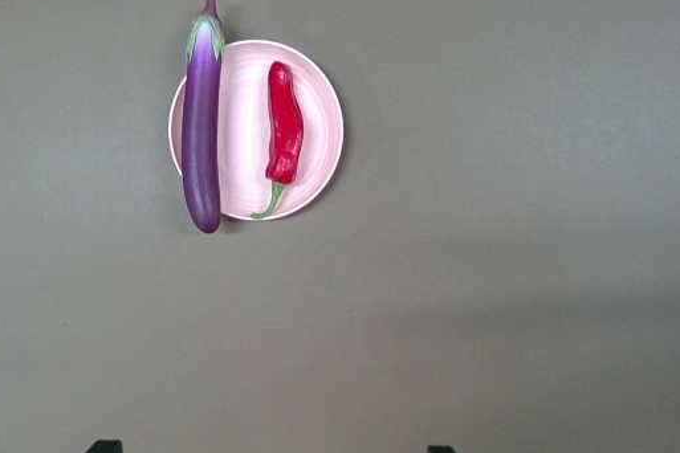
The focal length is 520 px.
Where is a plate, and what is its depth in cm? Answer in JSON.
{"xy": [243, 96], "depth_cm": 59.1}
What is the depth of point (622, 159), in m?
0.594
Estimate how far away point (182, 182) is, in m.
0.614
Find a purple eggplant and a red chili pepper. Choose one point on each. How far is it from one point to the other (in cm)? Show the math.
Purple eggplant: pixel (204, 50), depth ~ 52.8 cm
Red chili pepper: pixel (286, 119), depth ~ 56.2 cm
Difference in the image plane ~ 10.4 cm
Depth difference = 56.2 - 52.8 = 3.4 cm
Total distance = sqrt(difference in the image plane**2 + depth difference**2) = sqrt(10.4**2 + 3.4**2) = 10.9 cm
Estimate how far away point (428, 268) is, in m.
0.622
